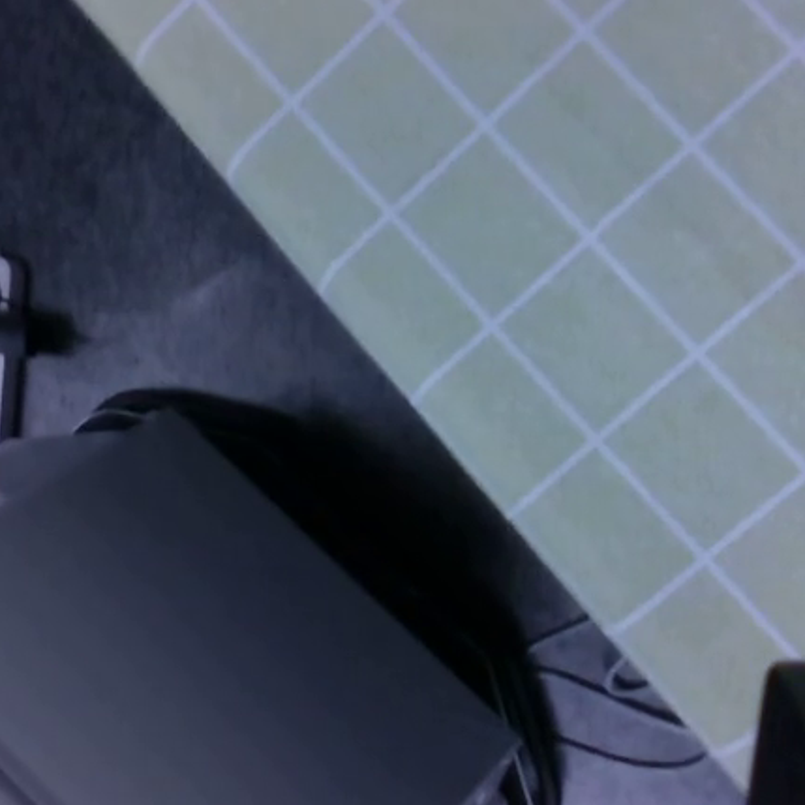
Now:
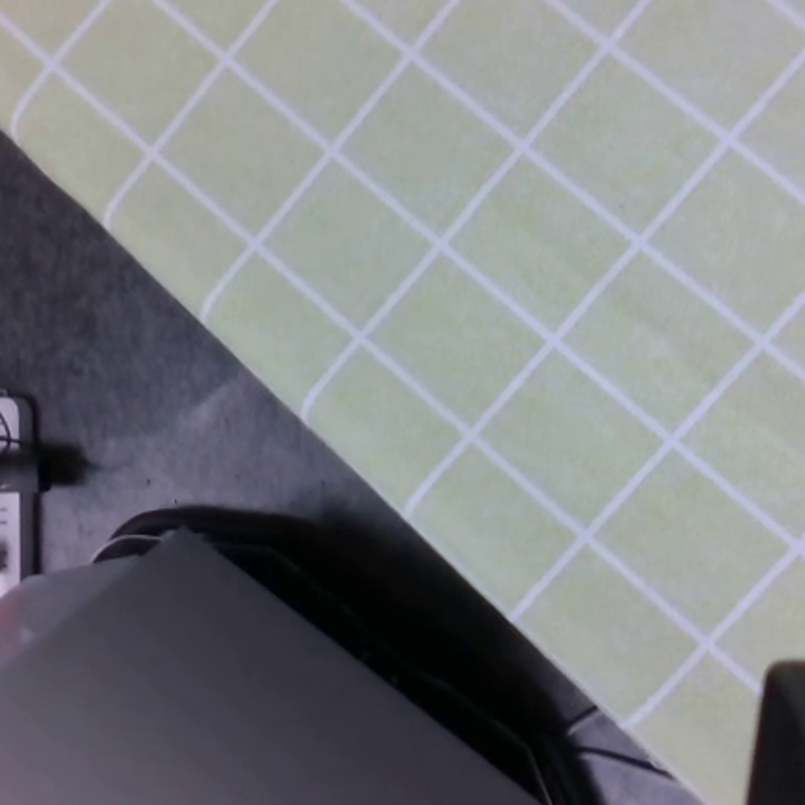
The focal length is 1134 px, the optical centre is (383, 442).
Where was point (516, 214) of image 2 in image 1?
[568, 102]
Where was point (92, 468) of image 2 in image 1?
[81, 339]
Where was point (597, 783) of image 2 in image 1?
[551, 702]
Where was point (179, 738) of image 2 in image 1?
[149, 611]
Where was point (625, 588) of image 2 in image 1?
[630, 496]
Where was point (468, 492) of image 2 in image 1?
[483, 384]
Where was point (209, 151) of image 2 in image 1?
out of view
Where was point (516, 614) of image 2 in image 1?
[515, 511]
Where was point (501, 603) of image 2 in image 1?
[502, 499]
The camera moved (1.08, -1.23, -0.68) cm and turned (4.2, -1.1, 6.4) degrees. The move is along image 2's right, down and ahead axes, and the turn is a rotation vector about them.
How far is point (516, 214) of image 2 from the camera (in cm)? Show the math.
In image 1: (568, 102)
Lens distortion: small
With the camera's turn undone = (568, 102) rotated by (-4.2, 1.1, -6.4) degrees = (553, 171)
Disparity in y = 171 - 214 = -43 px
Pixels from centre = 171 - 442 = -271 px
Depth = (focal length * move down - pixels from centre * move ahead) / disparity = (1134 * (-1.23) - (-271) * (-0.68)) / (-43) = (-1394.82 - 184.28) / (-43) = -1579.1 / (-43) = 36.7 cm
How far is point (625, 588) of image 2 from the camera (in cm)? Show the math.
In image 1: (630, 496)
Lens distortion: small
With the camera's turn undone = (630, 496) rotated by (-4.2, 1.1, -6.4) degrees = (663, 551)
Disparity in x = 663 - 625 = 38 px
Pixels from centre = 663 - 383 = 280 px
Depth = (focal length * move right - pixels from centre * move ahead) / disparity = (1134 * 1.08 - 280 * (-0.68)) / 38 = (1224.72 - (-190.4)) / 38 = 1415.12 / 38 = 37.2 cm
